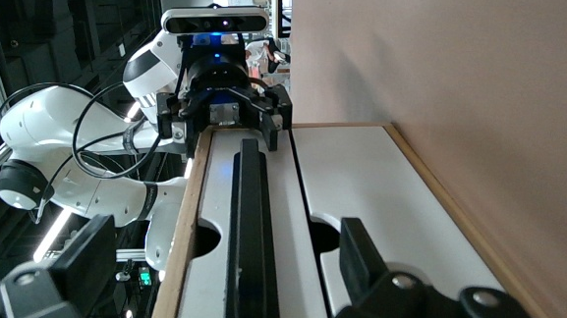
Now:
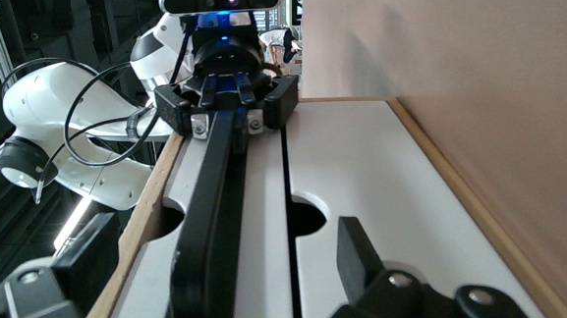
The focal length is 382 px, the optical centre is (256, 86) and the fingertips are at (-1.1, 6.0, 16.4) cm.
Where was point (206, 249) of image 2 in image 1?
[261, 266]
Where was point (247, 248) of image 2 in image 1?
[282, 264]
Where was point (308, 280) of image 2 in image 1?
[334, 292]
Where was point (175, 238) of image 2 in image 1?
[219, 255]
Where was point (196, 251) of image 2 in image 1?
[254, 268]
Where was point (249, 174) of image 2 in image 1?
[271, 196]
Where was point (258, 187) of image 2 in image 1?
[282, 209]
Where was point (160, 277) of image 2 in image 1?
[211, 289]
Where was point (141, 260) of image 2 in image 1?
[189, 275]
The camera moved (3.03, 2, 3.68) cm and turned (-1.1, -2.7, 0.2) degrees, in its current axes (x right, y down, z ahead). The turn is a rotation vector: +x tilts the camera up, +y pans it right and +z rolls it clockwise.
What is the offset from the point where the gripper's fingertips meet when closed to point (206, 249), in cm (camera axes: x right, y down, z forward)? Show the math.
Match in image 1: (261, 266)
Lens distortion: small
Without the rotation = (261, 266) rotated by (1.1, 2.7, -0.2) degrees = (280, 257)
Parallax in x = 280 - 206 = 74 px
Pixels from centre = 280 - 256 = 24 px
Depth = (focal length * move right - pixels from centre * move ahead) / parallax = (382 * 3.03 - 24 * 3.68) / 74 = (1157.46 - 88.32) / 74 = 1069.14 / 74 = 14.4 cm
Right of the camera = (x - centre x) * depth / focal length = (206 - 256) * 14.4 / 382 = -1.9 cm
Down from the camera = (y - centre y) * depth / focal length = (249 - 86) * 14.4 / 382 = 6.1 cm
Offset = (right, down, depth) - fingertips = (-1.9, 6.1, 14.4) - (-1.1, 6.0, 16.4) = (-0.8, 0.1, -2.0) cm
Would the fingertips close on that exact spot? yes
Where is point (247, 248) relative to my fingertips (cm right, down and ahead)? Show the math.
Match in image 1: (282, 264)
Lens distortion: small
Without the rotation = (282, 264) rotated by (1.1, 2.7, -0.2) degrees = (300, 256)
Parallax in x = 300 - 247 = 53 px
Pixels from centre = 300 - 256 = 44 px
Depth = (focal length * move right - pixels from centre * move ahead) / parallax = (382 * 3.03 - 44 * 3.68) / 53 = (1157.46 - 161.92) / 53 = 995.54 / 53 = 18.8 cm
Right of the camera = (x - centre x) * depth / focal length = (247 - 256) * 18.8 / 382 = -0.4 cm
Down from the camera = (y - centre y) * depth / focal length = (248 - 86) * 18.8 / 382 = 8.0 cm
Offset = (right, down, depth) - fingertips = (-0.4, 8.0, 18.8) - (-1.1, 6.0, 16.4) = (0.7, 2.0, 2.4) cm
Would the fingertips close on that exact spot? no
